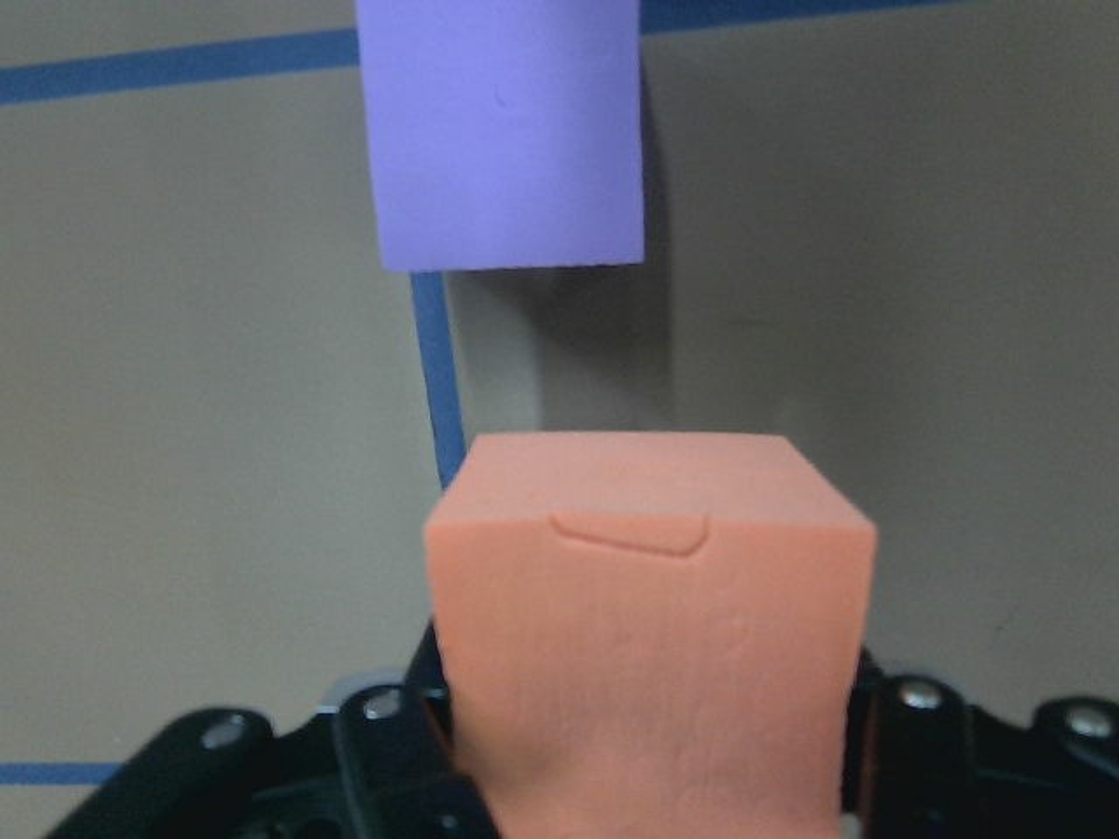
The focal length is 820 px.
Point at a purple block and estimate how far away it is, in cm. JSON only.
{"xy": [502, 104], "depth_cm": 16.2}
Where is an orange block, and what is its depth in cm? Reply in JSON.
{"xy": [651, 595], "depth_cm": 11.3}
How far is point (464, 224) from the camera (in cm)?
17.1
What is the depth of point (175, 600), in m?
0.280
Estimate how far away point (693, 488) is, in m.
0.124
